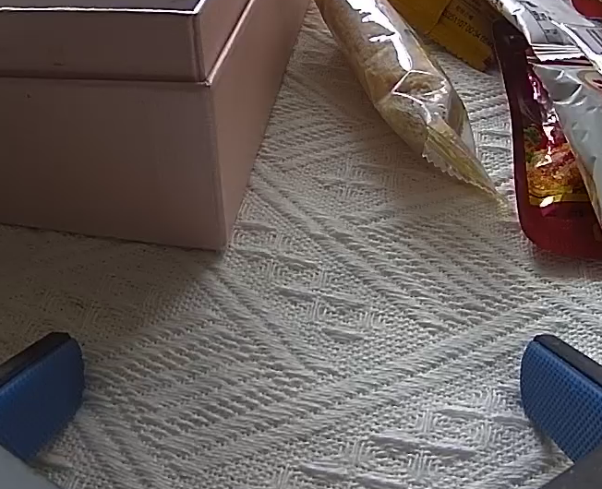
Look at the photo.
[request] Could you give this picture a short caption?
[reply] Gripper facing a box and packaged snacks
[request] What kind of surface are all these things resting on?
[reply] A white woven cloth
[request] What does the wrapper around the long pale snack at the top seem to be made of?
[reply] It seems to be made of clear, shiny plastic.
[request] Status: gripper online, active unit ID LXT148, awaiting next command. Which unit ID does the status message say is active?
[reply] LXT148
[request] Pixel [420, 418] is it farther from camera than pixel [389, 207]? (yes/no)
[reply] No
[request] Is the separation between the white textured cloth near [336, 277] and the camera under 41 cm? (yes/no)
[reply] Yes
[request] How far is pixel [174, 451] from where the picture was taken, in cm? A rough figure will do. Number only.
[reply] 14
